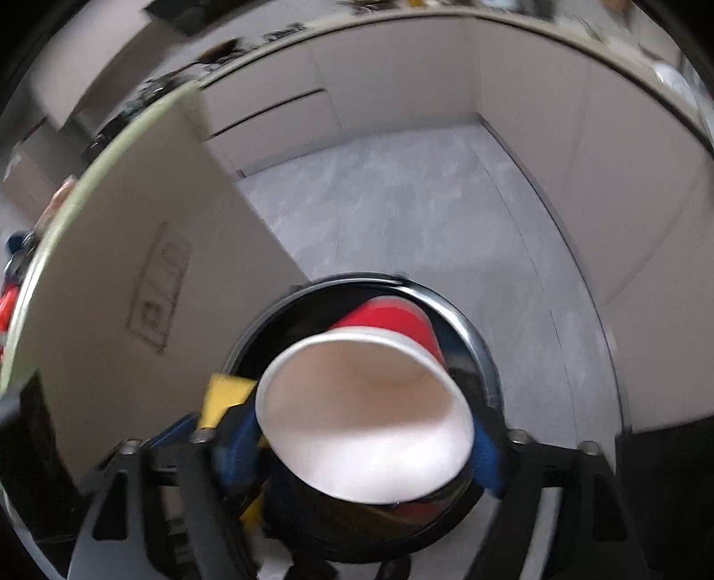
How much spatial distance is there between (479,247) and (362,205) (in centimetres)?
57.6

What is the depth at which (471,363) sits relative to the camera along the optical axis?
189mm

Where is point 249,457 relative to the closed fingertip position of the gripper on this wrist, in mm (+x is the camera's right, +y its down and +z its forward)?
(-36, 11, -56)

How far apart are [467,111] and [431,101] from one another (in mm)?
244

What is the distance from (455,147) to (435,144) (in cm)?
11.8

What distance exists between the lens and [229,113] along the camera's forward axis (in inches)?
46.60

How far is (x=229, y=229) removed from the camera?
0.518 metres

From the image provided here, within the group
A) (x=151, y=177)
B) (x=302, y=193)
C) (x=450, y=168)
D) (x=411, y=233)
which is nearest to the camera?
(x=151, y=177)

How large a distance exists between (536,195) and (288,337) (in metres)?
1.295

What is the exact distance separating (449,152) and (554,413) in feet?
4.369

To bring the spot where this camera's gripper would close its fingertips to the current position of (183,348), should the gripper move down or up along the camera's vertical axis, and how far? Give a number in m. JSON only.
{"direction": "down", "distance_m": 0.026}

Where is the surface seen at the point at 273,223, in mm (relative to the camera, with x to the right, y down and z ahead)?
(-452, -443, 1344)

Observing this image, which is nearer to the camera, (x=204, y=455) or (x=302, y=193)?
(x=204, y=455)

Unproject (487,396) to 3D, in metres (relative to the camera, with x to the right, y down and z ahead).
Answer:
(0.090, 0.062, 0.171)

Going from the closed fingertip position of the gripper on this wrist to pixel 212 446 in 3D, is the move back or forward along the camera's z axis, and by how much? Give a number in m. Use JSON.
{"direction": "back", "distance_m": 0.063}

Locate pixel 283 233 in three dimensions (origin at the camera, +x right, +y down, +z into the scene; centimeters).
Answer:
(-38.0, -36.9, 129.0)

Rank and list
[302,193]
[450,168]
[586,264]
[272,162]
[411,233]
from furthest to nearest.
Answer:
[272,162], [302,193], [450,168], [411,233], [586,264]

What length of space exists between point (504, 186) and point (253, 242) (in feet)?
3.706

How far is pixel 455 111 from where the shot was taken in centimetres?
127.5

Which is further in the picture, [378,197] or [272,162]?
[272,162]

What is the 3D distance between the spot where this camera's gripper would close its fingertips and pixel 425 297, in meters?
0.107

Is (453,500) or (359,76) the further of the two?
(359,76)

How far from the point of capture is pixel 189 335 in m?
0.379

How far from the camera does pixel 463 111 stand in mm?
1265

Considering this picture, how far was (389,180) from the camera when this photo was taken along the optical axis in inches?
49.72

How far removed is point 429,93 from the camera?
1171 mm

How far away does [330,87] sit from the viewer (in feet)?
3.750
